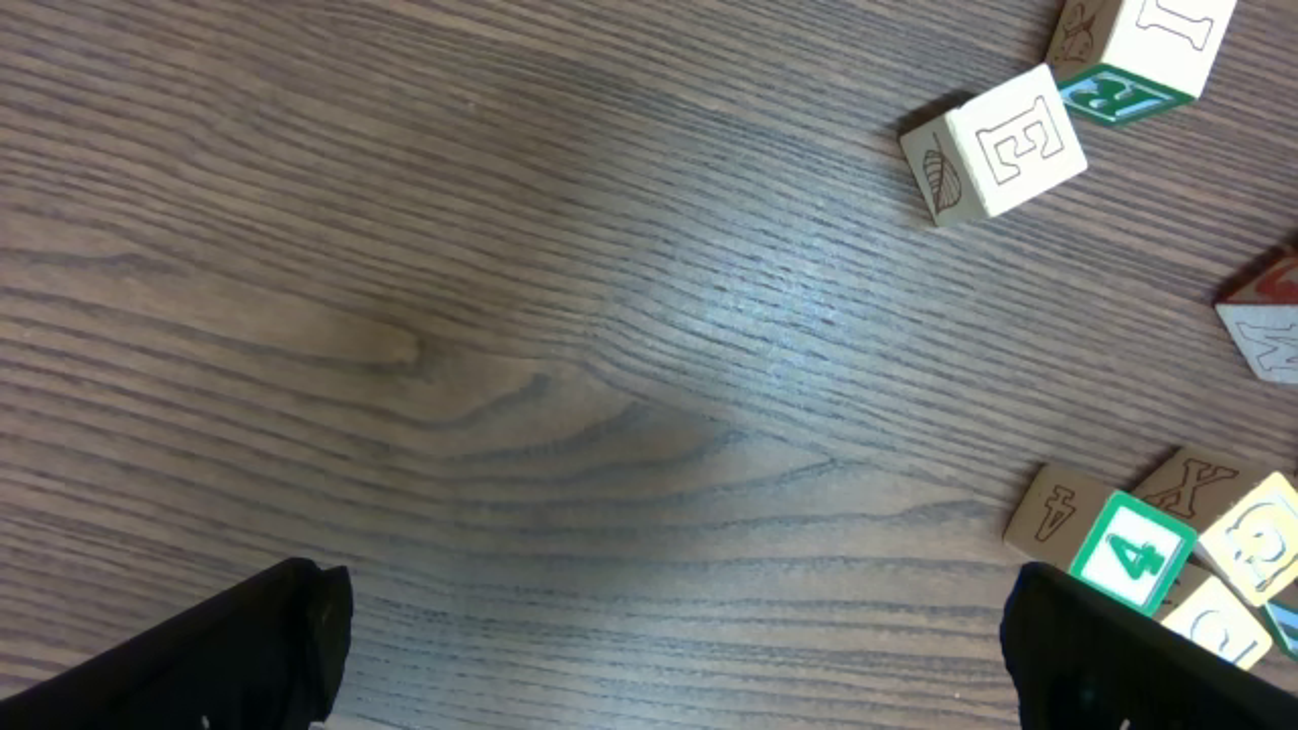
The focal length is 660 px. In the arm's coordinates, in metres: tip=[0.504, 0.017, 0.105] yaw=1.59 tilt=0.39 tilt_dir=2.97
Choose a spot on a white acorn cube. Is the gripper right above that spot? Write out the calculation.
White acorn cube: pixel (994, 153)
Spot straight below the gripper: (620, 450)
Offset right in the picture: about 0.097 m
Offset up in the picture: about 0.085 m
Picture right, in the arm's axes = (cos(yaw), sin(yaw)) = (cos(1.59), sin(1.59)) = (-0.019, 1.000)
Picture up, in the arm's axes = (-sin(yaw), cos(yaw)) = (-1.000, -0.019)
Move = offset right * picture right + offset up * picture up = 0.097 * (-0.019, 1.000) + 0.085 * (-1.000, -0.019) = (-0.087, 0.095) m
Target = tip + move = (0.504, 0.017) + (-0.087, 0.095) = (0.417, 0.112) m
Length of the move = sqrt((-0.087)^2 + 0.095^2) = 0.129 m
Lined up (within 0.02 m)? 0.129 >= 0.02, so no
